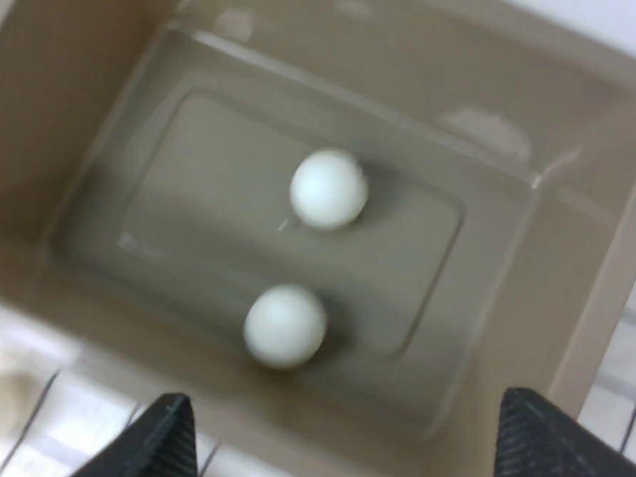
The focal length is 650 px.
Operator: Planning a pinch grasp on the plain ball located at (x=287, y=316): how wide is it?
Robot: 1.7 inches
